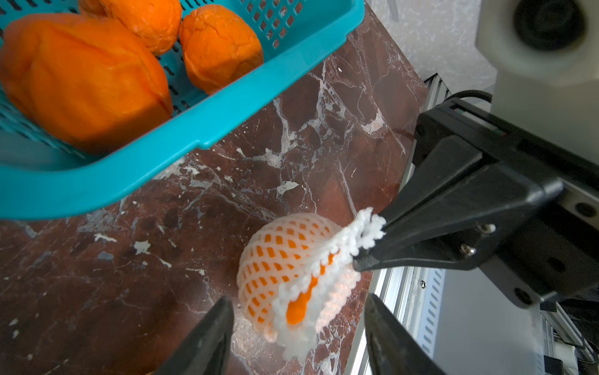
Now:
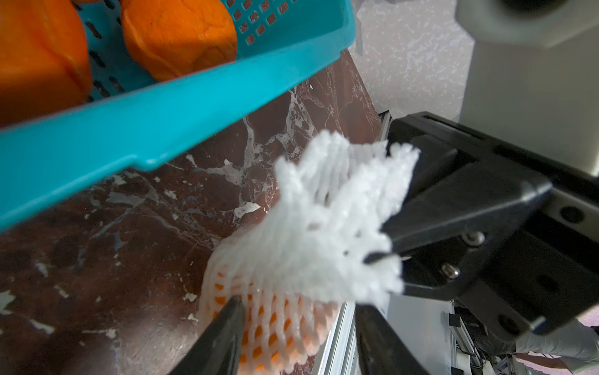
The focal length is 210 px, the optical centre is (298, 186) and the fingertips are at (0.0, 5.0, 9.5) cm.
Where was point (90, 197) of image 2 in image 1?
[180, 183]
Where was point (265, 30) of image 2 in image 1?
[286, 32]
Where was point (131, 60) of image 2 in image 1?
[192, 85]
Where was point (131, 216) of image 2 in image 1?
[205, 195]
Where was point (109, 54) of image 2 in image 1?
[179, 84]
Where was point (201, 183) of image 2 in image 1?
[249, 169]
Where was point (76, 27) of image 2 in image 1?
[161, 74]
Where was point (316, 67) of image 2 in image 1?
[321, 56]
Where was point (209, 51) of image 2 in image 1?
[240, 65]
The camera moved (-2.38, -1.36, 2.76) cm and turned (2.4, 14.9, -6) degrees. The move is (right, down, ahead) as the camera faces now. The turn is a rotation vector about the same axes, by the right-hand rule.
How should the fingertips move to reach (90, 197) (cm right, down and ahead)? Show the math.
In image 1: (180, 183)
Lens distortion: small
Corrected for the turn = (180, 183) rotated by (-2.4, -14.9, 6) degrees = (95, 174)
Shift in y = 174 - 197 = -23 px
Pixels from centre = 174 - 186 = -12 px
Depth = (focal length × move down - pixels from centre × move ahead) / shift = (210 × (-1.36) - (-12) × 2.76) / (-23) = (-285.6 - (-33.12)) / (-23) = -252.48 / (-23) = 11.0 cm
Right of the camera = (x - centre x) × depth / focal length = (90 - 298) × 11.0 / 210 = -10.9 cm
Down from the camera = (y - centre y) × depth / focal length = (197 - 186) × 11.0 / 210 = 0.6 cm
From the fingertips = (right, down, depth) - fingertips = (-10.9, 0.6, 11.0) - (0.0, 5.0, 9.5) = (-10.9, -4.4, 1.5) cm
Between the fingers? no
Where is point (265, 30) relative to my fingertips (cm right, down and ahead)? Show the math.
In image 1: (286, 32)
Lens distortion: small
Corrected for the turn = (286, 32) rotated by (-2.4, -14.9, 6) degrees = (247, 36)
Shift in x = 247 - 265 = -18 px
Pixels from centre = 247 - 298 = -51 px
Depth = (focal length × move right - pixels from centre × move ahead) / shift = (210 × (-2.38) - (-51) × 2.76) / (-18) = (-499.8 - (-140.76)) / (-18) = -359.04 / (-18) = 19.9 cm
Right of the camera ≈ -3.1 cm
Down from the camera ≈ -13.9 cm
From the fingertips = (right, down, depth) - fingertips = (-3.1, -13.9, 19.9) - (0.0, 5.0, 9.5) = (-3.1, -18.9, 10.4) cm
Between the fingers? no
